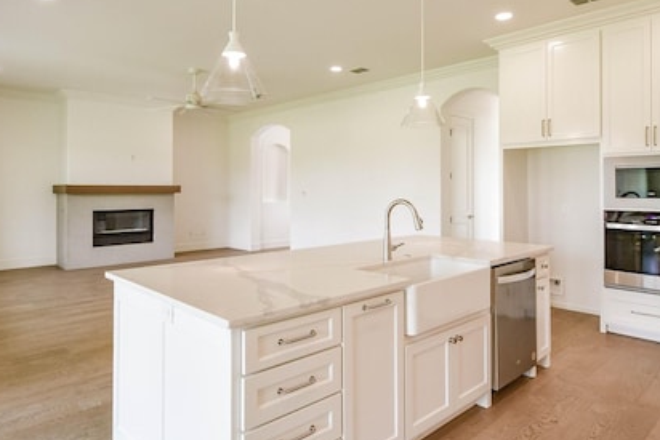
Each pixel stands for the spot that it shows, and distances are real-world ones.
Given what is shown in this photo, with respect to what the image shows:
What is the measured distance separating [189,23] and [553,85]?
3.34 m

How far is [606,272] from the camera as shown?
409 cm

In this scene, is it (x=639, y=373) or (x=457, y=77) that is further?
(x=457, y=77)

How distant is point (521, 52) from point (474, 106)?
4.92 ft

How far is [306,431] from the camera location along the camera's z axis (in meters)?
1.87

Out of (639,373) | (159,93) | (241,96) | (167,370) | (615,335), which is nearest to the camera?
(167,370)

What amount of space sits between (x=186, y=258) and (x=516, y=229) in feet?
18.3

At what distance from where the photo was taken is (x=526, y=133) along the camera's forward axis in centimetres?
443

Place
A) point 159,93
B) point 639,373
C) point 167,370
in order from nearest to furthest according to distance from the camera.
1. point 167,370
2. point 639,373
3. point 159,93

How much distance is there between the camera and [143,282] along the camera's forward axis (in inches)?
85.3

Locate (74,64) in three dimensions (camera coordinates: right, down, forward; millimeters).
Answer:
(-3026, -1850, 5470)

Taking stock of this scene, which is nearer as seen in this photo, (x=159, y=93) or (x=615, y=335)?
(x=615, y=335)

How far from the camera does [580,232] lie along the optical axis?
4760 mm

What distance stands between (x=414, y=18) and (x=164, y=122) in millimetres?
5556

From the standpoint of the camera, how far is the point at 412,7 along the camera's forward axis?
366 centimetres

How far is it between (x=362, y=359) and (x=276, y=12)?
2.95 metres

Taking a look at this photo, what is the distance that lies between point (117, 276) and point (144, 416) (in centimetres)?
64

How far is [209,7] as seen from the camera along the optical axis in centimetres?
369

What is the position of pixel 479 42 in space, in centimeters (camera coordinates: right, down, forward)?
(150, -179, 457)

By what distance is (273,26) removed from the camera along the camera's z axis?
4122mm

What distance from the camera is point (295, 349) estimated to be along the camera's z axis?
1.80 meters

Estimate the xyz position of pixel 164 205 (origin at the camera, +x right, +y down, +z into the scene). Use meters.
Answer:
(-2.84, -0.27, 8.13)

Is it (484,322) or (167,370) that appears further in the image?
(484,322)
